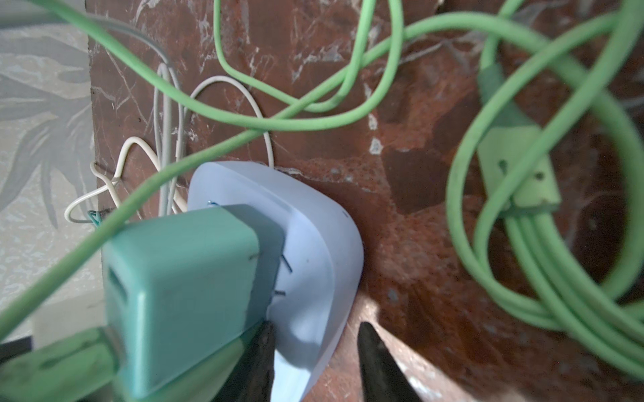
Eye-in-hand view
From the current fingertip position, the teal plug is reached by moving 3.2 centimeters to the left, 4.5 centimeters up and 1.4 centimeters back.
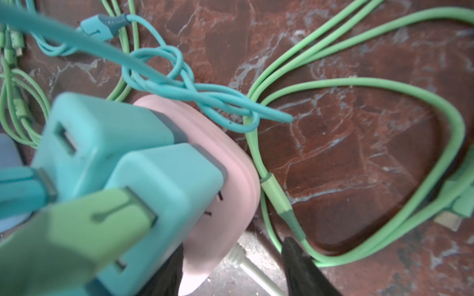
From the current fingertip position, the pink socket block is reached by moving 0.7 centimeters to the left, 0.9 centimeters up and 0.0 centimeters back.
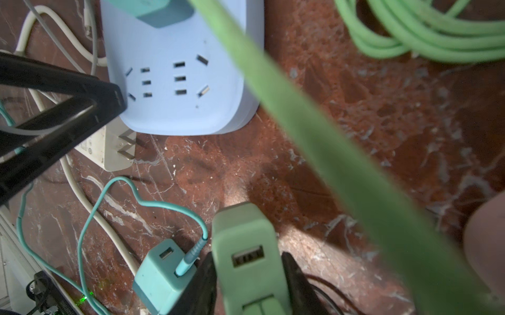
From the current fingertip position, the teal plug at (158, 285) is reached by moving 6.7 centimeters to the left, 5.8 centimeters down and 2.1 centimeters forward.
